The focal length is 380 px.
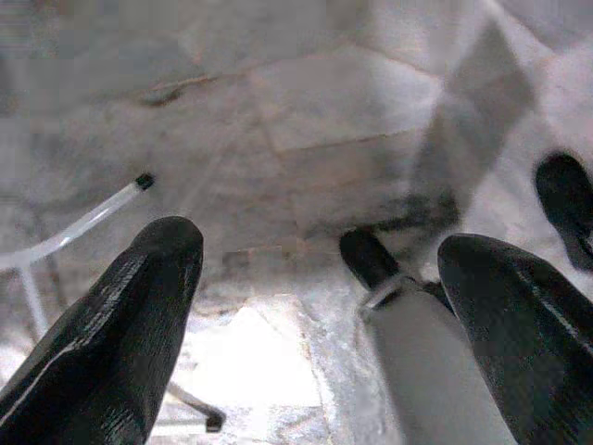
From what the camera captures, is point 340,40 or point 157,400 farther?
point 340,40

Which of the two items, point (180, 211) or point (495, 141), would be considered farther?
point (180, 211)

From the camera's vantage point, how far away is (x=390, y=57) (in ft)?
2.00

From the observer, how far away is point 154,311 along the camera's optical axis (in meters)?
0.07

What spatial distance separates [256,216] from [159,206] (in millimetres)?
189

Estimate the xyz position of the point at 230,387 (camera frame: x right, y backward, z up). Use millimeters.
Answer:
(-133, -722, -317)

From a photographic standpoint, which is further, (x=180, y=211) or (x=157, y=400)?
(x=180, y=211)

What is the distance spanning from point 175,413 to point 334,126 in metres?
0.64

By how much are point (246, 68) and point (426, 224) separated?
0.41 meters

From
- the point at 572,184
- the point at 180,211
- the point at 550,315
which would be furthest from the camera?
the point at 180,211

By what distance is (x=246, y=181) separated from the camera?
0.67 metres

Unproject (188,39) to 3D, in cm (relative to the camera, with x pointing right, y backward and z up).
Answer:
(-19.5, -66.0, 32.2)

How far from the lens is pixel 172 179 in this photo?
2.279 feet

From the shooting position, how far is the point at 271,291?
68.2cm

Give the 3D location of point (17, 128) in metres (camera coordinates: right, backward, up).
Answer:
(-0.591, -0.785, 0.197)

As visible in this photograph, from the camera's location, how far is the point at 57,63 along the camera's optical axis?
0.76 m

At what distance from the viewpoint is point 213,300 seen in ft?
2.32

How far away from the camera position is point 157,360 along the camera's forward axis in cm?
7.3

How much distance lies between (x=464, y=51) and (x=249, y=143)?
377mm

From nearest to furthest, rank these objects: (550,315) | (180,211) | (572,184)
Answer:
(550,315)
(572,184)
(180,211)

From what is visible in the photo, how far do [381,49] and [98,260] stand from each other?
25.68 inches

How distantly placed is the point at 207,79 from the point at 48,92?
1.200 feet

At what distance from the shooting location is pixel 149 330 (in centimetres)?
6.8
